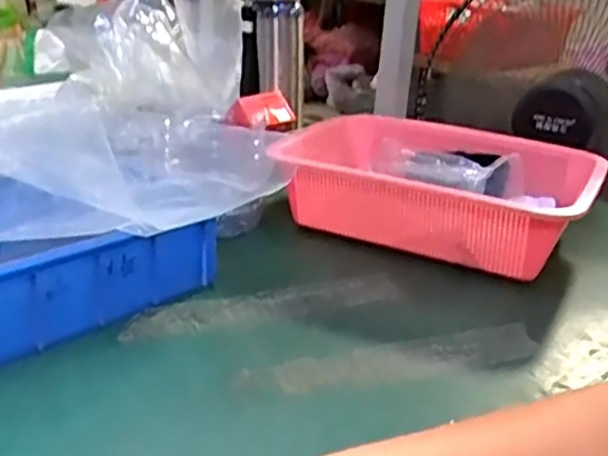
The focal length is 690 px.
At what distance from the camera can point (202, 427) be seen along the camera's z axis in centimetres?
41.5

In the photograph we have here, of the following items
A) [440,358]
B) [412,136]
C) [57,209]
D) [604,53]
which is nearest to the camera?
[440,358]

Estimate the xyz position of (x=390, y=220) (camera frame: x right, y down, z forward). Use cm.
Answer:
(7.8, -0.6, 62.2)

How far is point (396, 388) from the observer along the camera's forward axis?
45.3 cm

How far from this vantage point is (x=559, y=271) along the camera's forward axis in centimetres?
62.3

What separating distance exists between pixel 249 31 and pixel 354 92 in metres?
1.220

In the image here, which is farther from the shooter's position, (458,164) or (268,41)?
(268,41)

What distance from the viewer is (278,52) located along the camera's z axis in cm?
79.4

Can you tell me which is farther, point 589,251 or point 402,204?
point 589,251

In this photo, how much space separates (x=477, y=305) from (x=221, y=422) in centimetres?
23.6

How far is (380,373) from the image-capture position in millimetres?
468

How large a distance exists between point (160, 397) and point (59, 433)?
2.44 inches

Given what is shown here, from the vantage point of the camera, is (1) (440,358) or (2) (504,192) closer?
(1) (440,358)

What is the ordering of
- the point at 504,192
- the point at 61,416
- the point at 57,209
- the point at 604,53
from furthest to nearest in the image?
the point at 604,53 > the point at 504,192 > the point at 57,209 > the point at 61,416

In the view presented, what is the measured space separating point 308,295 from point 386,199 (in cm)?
11.5

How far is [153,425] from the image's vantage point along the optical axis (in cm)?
41.1

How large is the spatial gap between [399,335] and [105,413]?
0.215m

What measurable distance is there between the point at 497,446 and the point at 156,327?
1.000ft

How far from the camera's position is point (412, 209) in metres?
0.602

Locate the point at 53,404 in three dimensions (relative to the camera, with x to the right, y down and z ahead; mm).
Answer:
(-149, 105, 419)

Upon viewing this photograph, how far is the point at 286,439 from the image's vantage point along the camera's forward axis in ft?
1.349

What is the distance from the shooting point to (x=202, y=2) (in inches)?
38.45

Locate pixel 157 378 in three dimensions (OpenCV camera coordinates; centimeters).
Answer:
(-9.5, 9.7, 45.1)
